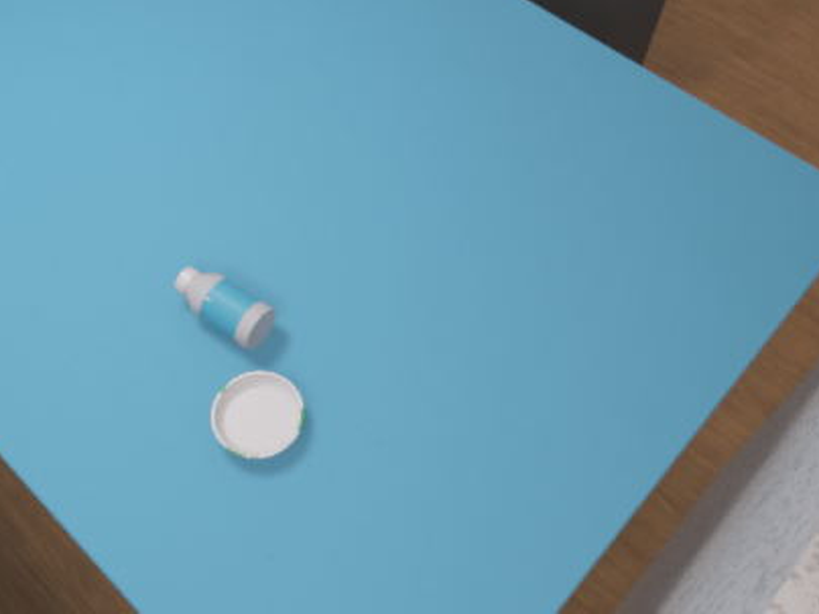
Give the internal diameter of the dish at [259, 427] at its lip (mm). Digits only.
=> 86
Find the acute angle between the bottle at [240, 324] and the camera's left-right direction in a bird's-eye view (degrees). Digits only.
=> 34
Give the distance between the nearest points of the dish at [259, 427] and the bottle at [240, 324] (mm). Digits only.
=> 27
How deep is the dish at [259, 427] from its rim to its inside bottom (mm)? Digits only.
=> 15
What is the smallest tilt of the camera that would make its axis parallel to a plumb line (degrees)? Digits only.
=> 30
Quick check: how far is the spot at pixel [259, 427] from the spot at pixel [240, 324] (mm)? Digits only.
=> 105
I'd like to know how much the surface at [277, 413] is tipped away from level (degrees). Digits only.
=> 0
